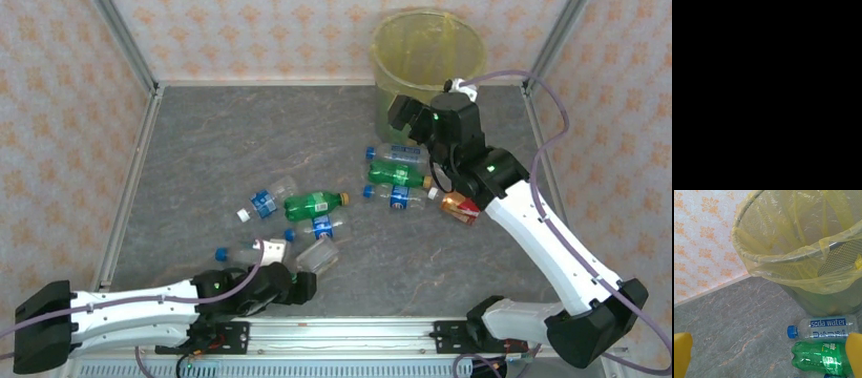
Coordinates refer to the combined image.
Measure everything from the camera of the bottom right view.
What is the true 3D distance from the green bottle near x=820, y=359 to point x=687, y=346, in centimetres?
29.1
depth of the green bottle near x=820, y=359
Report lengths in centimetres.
30.7
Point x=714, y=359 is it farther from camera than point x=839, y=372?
yes
